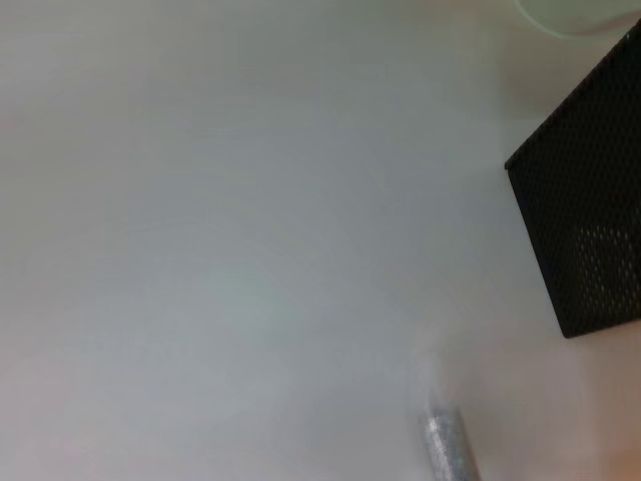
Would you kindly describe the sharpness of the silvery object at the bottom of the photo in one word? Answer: Blurry
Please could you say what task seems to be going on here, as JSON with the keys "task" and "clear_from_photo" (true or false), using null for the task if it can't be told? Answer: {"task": null, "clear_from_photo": false}
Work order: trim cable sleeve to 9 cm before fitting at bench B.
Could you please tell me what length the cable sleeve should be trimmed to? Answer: 9 cm
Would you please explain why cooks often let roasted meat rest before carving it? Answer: Resting helps the meat keep more of its juices when it is cut.
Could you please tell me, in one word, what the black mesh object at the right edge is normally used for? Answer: Storage
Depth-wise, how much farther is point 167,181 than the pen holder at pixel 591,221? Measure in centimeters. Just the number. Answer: 3.1
